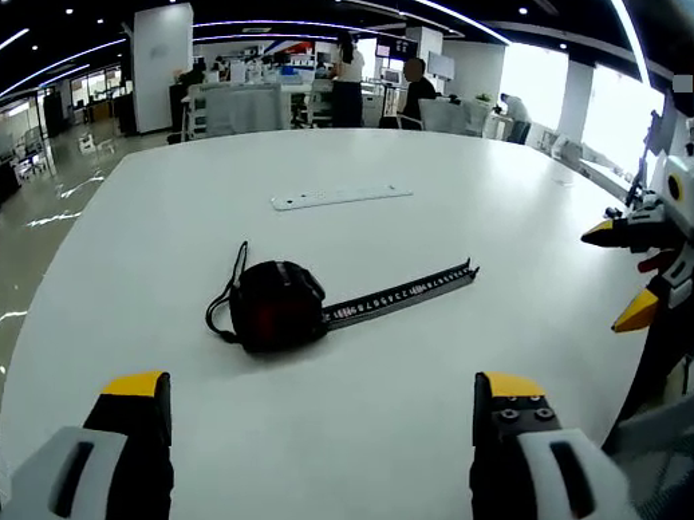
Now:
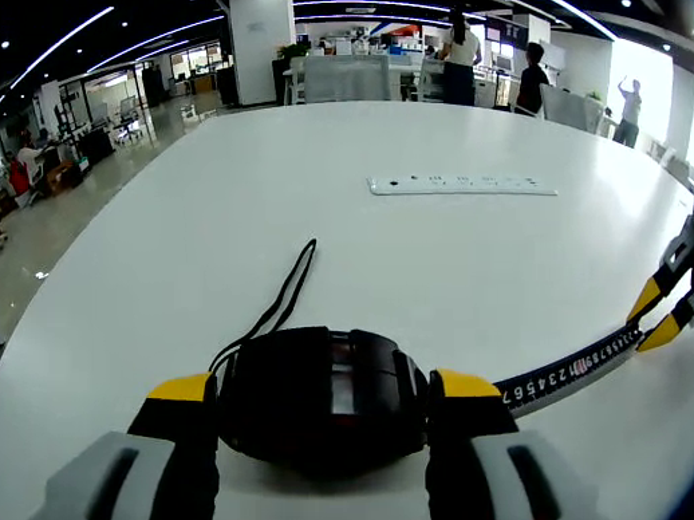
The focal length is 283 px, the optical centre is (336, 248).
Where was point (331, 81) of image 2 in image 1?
[227, 106]
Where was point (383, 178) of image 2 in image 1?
[283, 198]
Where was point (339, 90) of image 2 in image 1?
[234, 115]
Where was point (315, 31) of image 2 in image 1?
[211, 52]
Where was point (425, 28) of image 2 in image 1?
[317, 45]
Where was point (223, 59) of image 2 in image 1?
[120, 84]
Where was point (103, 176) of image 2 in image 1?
[12, 214]
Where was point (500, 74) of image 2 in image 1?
[388, 87]
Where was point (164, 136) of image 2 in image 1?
[63, 169]
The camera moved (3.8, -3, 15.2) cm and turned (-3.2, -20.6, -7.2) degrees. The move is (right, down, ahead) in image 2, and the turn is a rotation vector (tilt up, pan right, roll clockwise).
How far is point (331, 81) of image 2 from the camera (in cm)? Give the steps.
Match in image 1: (227, 106)
Lens distortion: too large to triangulate
Depth by eye ~ 130.7 cm
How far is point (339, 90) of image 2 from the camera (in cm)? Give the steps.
Match in image 1: (234, 115)
Lens distortion: too large to triangulate
Depth by eye ~ 132.4 cm
